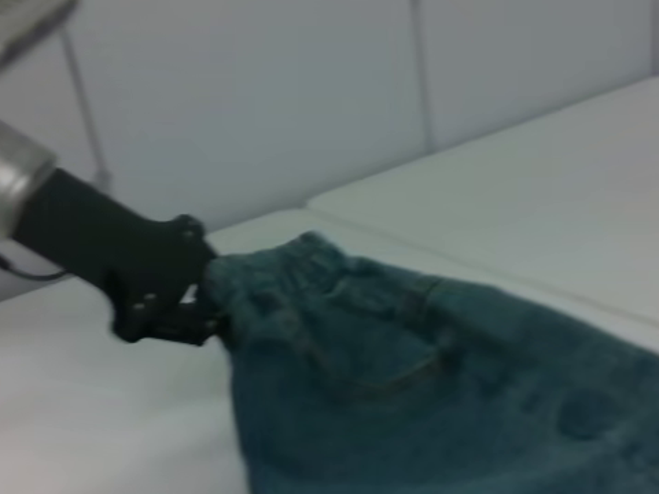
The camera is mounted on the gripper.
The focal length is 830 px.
If I'm looking through this camera, how far away is point 566,55, in mm? No need to be exact.
Answer: 1072 millimeters.
If I'm looking through this camera, how far away is the shorts at 475,432, in mm? No need to be exact.
Answer: 430 millimeters.
If I'm looking through this camera, how far away is the pale wall at 271,62, in mm? No need to be exact.
Answer: 865 millimeters.
